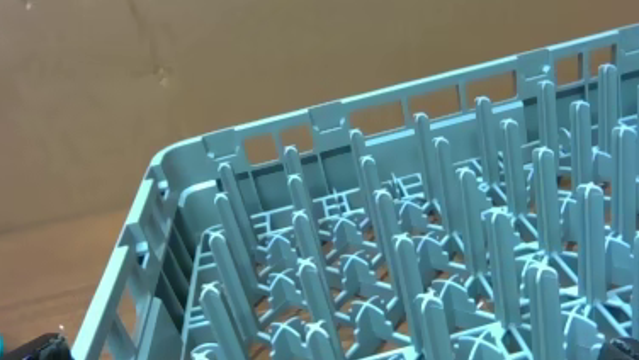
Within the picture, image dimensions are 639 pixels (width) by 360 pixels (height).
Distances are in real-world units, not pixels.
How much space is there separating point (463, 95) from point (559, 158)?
0.098 metres

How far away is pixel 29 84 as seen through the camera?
0.589m

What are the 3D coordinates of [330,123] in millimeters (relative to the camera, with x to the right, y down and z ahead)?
(10, -50, 483)

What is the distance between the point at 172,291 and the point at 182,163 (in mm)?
127

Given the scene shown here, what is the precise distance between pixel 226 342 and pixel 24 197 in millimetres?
450

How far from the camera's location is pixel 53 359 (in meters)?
0.090

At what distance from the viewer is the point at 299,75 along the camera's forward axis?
1.945ft

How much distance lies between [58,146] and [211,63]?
0.659 feet

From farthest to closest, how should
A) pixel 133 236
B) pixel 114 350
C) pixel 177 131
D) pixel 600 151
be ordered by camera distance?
pixel 177 131 > pixel 600 151 > pixel 133 236 > pixel 114 350

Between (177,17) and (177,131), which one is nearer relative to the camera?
(177,17)

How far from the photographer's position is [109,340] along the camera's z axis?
283 mm

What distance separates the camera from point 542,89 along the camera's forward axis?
471mm

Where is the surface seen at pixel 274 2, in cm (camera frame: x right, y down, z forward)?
(-4.5, -18.1, 55.8)

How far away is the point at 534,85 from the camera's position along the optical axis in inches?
18.75

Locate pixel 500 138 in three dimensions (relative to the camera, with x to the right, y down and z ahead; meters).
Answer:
(0.156, -0.036, 0.469)

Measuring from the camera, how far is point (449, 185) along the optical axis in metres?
0.442

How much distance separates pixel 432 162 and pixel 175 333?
0.244 m

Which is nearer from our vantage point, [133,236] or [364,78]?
[133,236]

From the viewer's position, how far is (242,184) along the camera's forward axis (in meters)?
0.501

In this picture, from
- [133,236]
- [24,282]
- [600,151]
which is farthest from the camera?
[24,282]

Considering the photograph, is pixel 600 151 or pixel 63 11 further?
pixel 63 11

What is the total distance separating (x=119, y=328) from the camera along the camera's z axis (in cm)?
29.2

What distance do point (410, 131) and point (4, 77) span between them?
0.429 meters
